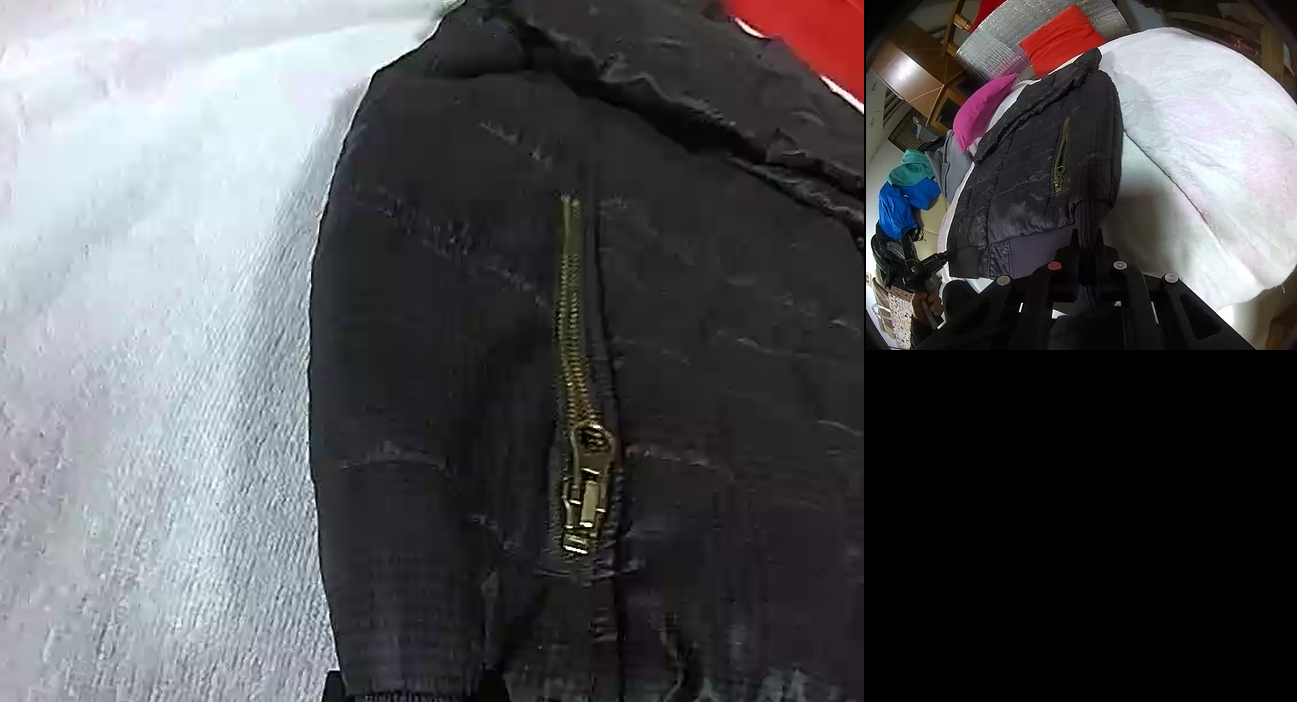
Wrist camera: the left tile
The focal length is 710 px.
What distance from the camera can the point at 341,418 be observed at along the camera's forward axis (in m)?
0.142

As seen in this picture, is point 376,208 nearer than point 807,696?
No

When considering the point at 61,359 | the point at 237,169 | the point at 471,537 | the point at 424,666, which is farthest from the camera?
the point at 237,169

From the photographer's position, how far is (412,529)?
12.5cm

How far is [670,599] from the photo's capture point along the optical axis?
0.490 ft

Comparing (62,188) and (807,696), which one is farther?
(62,188)

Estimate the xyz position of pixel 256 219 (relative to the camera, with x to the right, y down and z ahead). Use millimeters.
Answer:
(-55, -44, 220)

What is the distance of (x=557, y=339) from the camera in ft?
0.619

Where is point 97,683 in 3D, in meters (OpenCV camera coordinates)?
(-0.073, 0.069, 0.128)

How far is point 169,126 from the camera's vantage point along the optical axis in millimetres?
242

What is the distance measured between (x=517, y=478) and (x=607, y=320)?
6.9cm

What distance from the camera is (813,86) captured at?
36.5 centimetres

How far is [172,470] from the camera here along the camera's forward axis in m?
0.161

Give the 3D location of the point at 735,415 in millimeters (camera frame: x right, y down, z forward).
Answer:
(90, 16, 197)

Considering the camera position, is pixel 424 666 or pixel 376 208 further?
pixel 376 208

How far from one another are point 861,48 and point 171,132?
853mm

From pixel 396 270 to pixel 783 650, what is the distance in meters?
0.137

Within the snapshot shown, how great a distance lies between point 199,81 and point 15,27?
0.115m

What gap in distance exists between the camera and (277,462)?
17.0cm

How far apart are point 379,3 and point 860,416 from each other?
0.952ft

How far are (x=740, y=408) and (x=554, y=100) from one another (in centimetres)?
14.9

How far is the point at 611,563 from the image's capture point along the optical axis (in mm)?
151

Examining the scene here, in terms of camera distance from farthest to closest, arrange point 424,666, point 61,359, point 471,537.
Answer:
point 61,359 > point 471,537 > point 424,666
